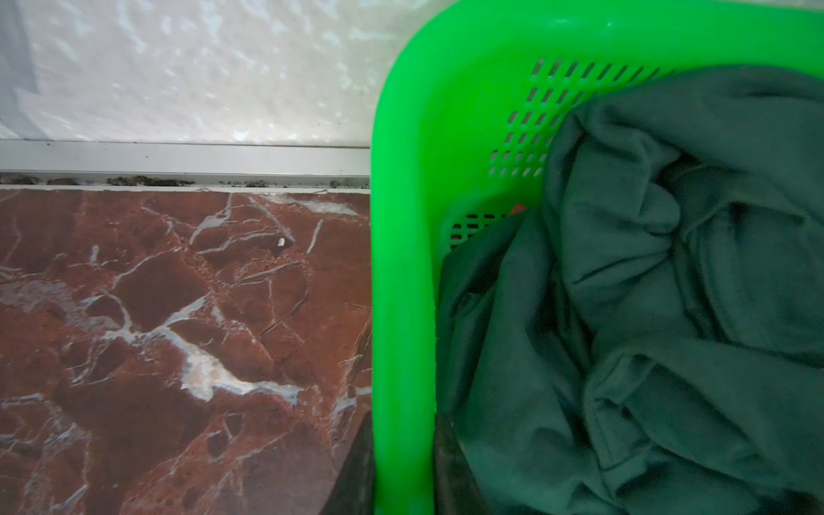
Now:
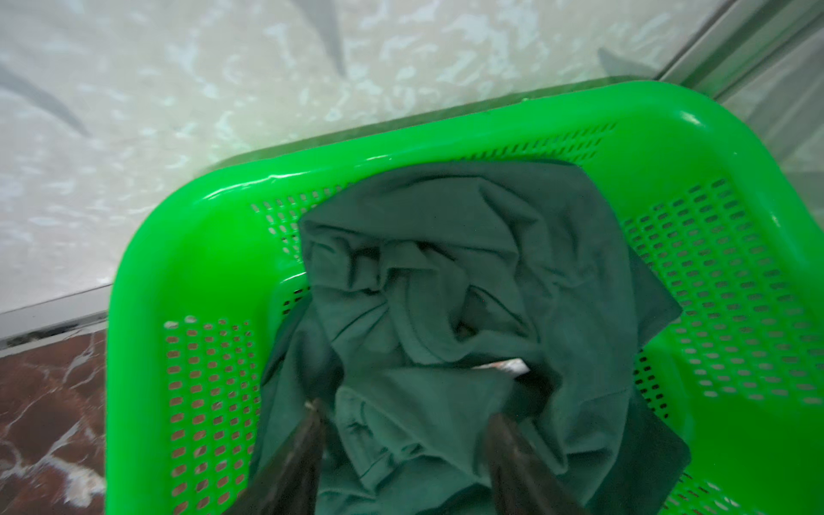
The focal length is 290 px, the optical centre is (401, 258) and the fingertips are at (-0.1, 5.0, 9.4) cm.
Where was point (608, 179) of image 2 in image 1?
out of view
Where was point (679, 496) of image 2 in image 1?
out of view
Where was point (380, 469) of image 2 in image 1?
[635, 466]
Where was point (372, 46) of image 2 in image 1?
out of view
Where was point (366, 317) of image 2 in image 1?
[631, 263]
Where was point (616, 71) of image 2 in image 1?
out of view
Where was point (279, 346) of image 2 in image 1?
[466, 273]
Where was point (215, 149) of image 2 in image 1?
out of view
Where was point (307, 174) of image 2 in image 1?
[652, 31]
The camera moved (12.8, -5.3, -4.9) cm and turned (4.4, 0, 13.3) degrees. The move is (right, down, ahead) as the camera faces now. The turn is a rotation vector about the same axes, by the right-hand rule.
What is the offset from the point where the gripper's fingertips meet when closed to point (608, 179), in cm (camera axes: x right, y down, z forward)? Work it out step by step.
Match in image 1: out of view, so can't triangulate
Depth by eye ≈ 23.2 cm
Right of the camera ≈ 16.6 cm
Down from the camera ≈ -6.0 cm
Offset = (right, down, depth) − fingertips = (16.6, -6.0, 23.2) − (-0.1, 5.0, 9.4) = (16.7, -11.0, 13.8) cm
Between the fingers? no
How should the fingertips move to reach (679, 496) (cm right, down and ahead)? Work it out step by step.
Match in image 1: out of view, so can't triangulate
Depth by eye ≈ 18.8 cm
Right of the camera ≈ 18.1 cm
Down from the camera ≈ 14.5 cm
Offset = (right, down, depth) − fingertips = (18.1, 14.5, 18.8) − (-0.1, 5.0, 9.4) = (18.2, 9.5, 9.4) cm
Between the fingers? no
